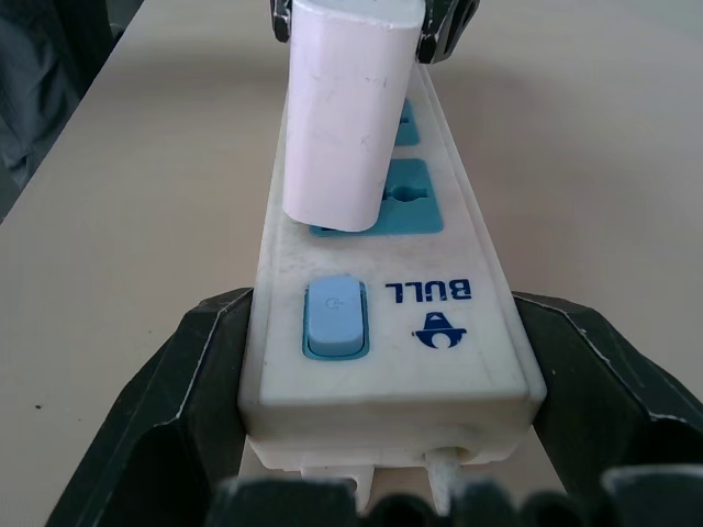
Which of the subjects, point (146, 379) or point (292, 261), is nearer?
point (146, 379)

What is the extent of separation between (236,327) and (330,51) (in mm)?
52

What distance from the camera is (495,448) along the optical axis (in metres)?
0.081

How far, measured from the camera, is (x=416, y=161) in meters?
0.116

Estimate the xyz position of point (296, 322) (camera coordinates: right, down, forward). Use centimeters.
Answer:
(-1.0, 1.2, 8.5)

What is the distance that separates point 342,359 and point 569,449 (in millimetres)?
41

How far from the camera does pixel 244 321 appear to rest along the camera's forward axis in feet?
0.276

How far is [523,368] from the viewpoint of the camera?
78mm

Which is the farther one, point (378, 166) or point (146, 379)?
point (378, 166)

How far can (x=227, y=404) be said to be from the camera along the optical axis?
0.231ft

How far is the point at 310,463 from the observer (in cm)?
8.4

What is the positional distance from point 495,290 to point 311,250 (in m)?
0.040

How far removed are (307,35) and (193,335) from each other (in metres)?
0.054

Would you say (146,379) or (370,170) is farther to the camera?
(370,170)

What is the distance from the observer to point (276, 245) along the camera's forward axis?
9.8cm

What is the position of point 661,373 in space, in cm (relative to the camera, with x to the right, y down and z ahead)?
(4.6, 1.6, 6.2)

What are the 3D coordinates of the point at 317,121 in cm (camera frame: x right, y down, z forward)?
(-0.5, -2.6, 8.0)

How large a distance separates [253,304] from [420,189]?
1.98 inches

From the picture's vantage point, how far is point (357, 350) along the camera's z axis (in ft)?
0.263

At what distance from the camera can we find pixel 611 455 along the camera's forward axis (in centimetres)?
6.2
